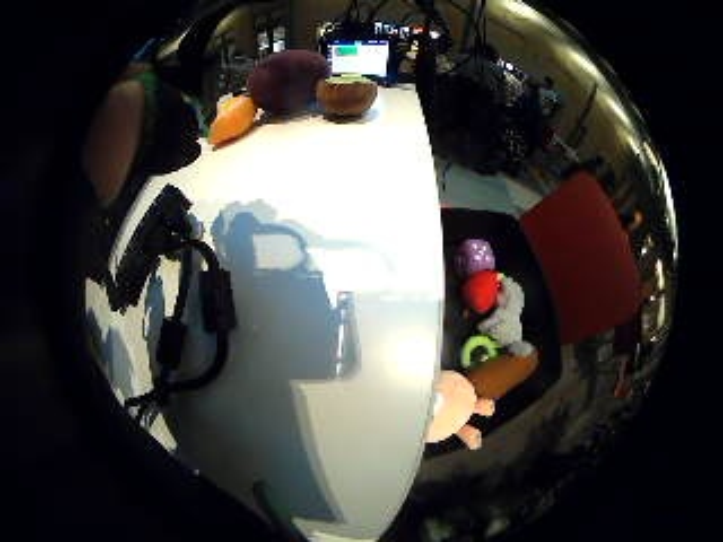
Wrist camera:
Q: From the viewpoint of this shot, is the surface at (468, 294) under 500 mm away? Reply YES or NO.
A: YES.
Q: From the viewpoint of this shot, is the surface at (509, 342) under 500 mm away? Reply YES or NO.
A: YES.
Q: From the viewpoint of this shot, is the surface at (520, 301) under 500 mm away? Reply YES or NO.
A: YES.
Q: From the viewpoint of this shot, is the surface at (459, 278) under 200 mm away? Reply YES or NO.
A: NO.
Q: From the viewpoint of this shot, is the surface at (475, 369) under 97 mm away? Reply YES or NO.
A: NO.
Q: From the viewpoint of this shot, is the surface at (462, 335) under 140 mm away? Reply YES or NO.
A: NO.
